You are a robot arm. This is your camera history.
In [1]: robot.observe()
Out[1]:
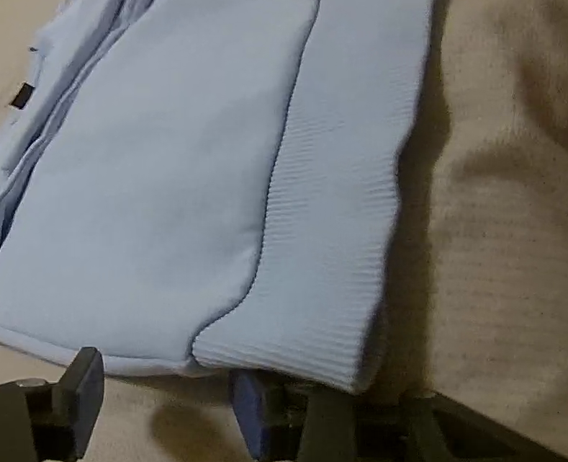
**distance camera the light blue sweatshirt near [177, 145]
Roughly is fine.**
8 in

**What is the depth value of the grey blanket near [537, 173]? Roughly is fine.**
5 in

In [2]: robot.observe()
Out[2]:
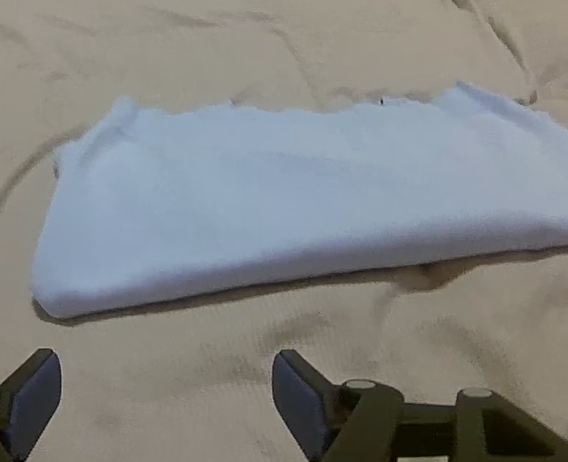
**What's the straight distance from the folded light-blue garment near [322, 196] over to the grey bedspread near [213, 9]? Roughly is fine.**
19 in

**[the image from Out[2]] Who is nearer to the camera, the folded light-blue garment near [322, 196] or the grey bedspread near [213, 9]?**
The folded light-blue garment

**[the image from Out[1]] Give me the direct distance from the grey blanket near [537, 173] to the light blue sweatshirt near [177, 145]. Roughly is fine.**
5 in

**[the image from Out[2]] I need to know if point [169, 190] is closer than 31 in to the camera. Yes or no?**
Yes

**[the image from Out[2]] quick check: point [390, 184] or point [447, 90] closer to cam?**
Point [390, 184]

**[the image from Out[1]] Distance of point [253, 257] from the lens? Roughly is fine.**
6 in

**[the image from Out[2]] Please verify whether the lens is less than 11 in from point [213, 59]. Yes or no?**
No

